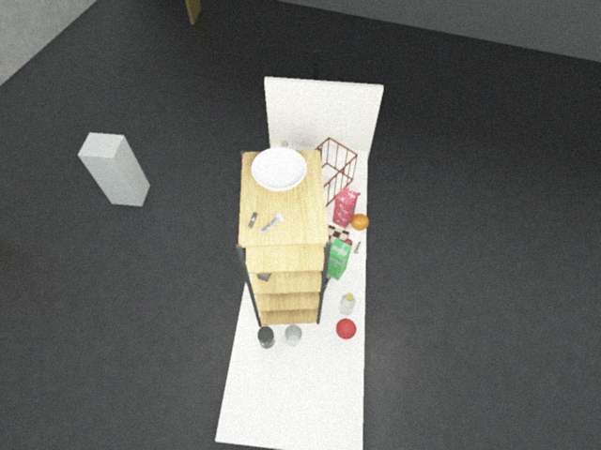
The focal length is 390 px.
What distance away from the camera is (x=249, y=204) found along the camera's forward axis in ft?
3.565

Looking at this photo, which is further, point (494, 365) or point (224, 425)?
point (494, 365)

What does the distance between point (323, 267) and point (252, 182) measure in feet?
1.054

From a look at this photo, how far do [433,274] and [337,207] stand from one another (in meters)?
1.150

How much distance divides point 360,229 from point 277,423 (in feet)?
2.810

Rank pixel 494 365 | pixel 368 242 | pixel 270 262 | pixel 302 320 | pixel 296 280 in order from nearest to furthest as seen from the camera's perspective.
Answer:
pixel 270 262 < pixel 296 280 < pixel 302 320 < pixel 494 365 < pixel 368 242

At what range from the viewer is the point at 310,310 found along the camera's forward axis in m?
1.602

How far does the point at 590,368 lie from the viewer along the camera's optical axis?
2236 mm

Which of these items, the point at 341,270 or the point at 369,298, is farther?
the point at 369,298

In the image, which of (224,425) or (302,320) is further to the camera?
(302,320)

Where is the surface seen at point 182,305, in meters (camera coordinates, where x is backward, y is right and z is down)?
(-2.427, -0.727, 0.495)

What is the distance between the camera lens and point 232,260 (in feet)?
8.507

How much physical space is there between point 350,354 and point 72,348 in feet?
5.621

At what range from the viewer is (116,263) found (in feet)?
8.449

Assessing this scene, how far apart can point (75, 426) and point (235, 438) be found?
4.039 ft

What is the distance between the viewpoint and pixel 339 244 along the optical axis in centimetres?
154.4

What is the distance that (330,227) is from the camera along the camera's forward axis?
5.987 ft

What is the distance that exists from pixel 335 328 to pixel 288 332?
18.3 centimetres

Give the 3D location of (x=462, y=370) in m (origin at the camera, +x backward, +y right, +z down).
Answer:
(-2.228, 0.917, 0.827)

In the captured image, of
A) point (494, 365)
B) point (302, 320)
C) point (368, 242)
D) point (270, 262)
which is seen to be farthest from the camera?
point (368, 242)

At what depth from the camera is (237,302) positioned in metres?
2.438

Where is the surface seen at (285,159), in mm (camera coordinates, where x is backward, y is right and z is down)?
(-1148, -45, -190)

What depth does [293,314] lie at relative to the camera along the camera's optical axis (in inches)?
62.73
